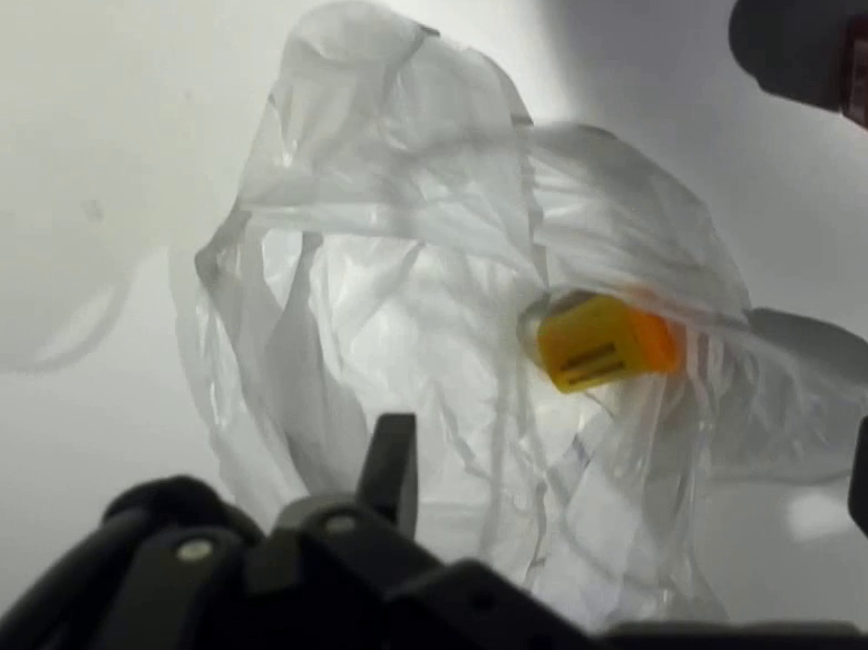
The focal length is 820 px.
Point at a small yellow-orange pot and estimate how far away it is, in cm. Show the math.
Location: (597, 346)
Opposite edges: (538, 351), (670, 326)
Apparent size = √((670 − 538)² + (351 − 326)²) = 134 px
Actual size ≈ 6.6 cm
Distance from the camera = focal length × actual size / apparent size = 820 × 6.6 / 134 = 40.4 cm
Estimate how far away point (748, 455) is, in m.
0.428
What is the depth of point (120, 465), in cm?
48.7
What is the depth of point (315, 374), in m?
0.421
